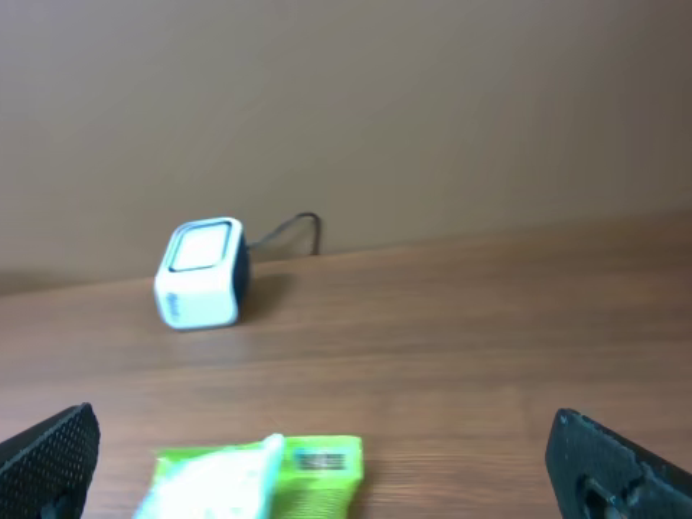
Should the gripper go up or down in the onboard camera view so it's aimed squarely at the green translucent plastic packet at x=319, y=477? Down.
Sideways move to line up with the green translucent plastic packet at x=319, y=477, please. 0.3 cm left.
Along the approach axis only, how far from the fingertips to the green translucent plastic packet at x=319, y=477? 13.8 cm.
